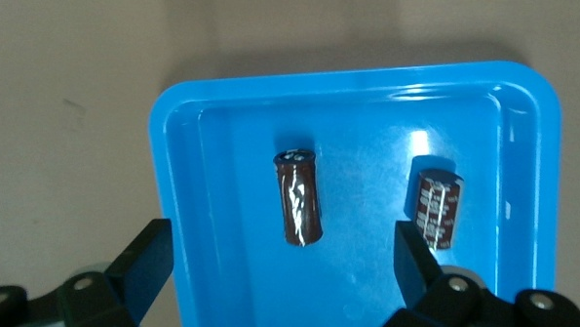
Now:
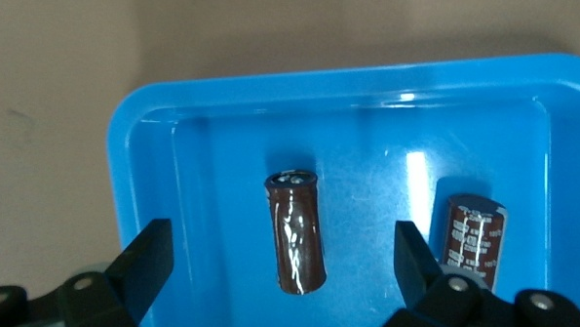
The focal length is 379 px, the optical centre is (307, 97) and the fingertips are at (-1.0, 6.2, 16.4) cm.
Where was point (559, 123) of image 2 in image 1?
[507, 114]
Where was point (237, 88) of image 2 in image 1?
[252, 86]
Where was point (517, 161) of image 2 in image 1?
[475, 143]
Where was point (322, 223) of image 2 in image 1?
[319, 191]
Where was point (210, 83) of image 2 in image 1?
[230, 82]
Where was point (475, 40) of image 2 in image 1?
[443, 46]
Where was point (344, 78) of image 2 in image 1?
[338, 78]
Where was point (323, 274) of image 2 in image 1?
[320, 230]
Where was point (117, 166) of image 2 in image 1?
[157, 147]
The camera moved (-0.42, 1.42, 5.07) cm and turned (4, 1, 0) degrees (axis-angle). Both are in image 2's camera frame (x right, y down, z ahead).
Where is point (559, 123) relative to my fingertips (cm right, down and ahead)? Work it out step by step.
In image 1: (507, 114)
Lens distortion: small
With the camera's turn undone = (507, 114) rotated by (-4, -1, 0) degrees = (500, 140)
Disparity in x = 500 - 559 = -59 px
Pixels from centre = 500 - 307 = 193 px
Depth = (focal length × move right - pixels from centre × move ahead) / disparity = (379 × (-0.42) - 193 × 5.07) / (-59) = (-159.18 - 978.51) / (-59) = -1137.69 / (-59) = 19.3 cm
Right of the camera ≈ 13.0 cm
Down from the camera ≈ 1.3 cm
From the fingertips = (right, down, depth) - fingertips = (13.0, 1.3, 19.3) - (-1.0, 6.2, 16.4) = (14.0, -4.9, 2.9) cm
Is that point where the fingertips would close? no
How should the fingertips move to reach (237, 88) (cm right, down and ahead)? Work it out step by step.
In image 1: (252, 86)
Lens distortion: small
With the camera's turn undone = (252, 86) rotated by (-4, -1, 0) degrees = (245, 112)
Disparity in y = 112 - 88 = 24 px
Pixels from centre = 112 - 97 = 15 px
Depth = (focal length × move down - pixels from centre × move ahead) / disparity = (379 × 1.42 - 15 × 5.07) / 24 = (538.18 - 76.05) / 24 = 462.13 / 24 = 19.3 cm
Right of the camera = (x - centre x) × depth / focal length = (237 - 307) × 19.3 / 379 = -3.6 cm
Down from the camera = (y - centre y) × depth / focal length = (88 - 97) × 19.3 / 379 = -0.5 cm
From the fingertips = (right, down, depth) - fingertips = (-3.6, -0.5, 19.3) - (-1.0, 6.2, 16.4) = (-2.6, -6.7, 2.9) cm
Is that point where the fingertips would close? no
